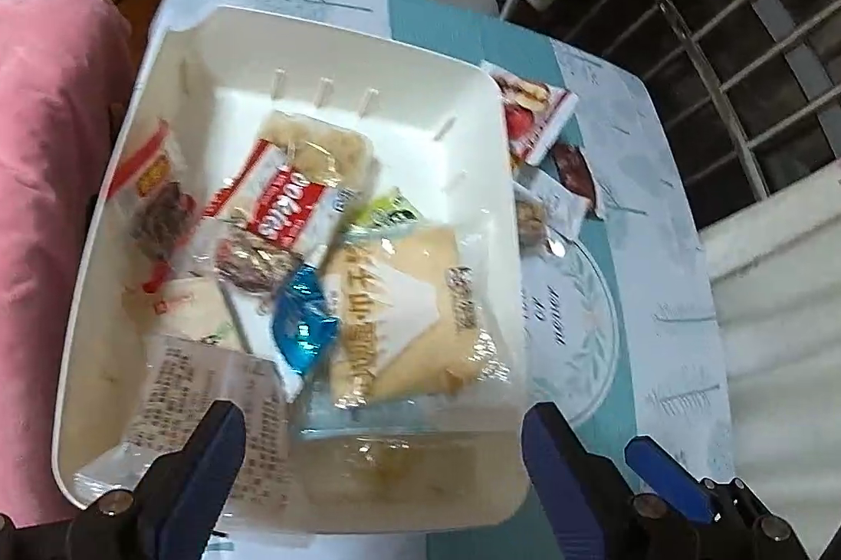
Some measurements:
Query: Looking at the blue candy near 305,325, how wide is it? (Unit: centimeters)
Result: around 3.5cm
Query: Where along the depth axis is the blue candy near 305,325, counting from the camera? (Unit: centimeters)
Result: around 25.9cm
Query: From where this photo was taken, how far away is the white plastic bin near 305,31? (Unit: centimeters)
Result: around 29.5cm
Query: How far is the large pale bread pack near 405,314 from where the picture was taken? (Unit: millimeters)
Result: around 271mm
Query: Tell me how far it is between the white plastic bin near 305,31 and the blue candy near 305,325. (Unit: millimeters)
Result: around 206mm
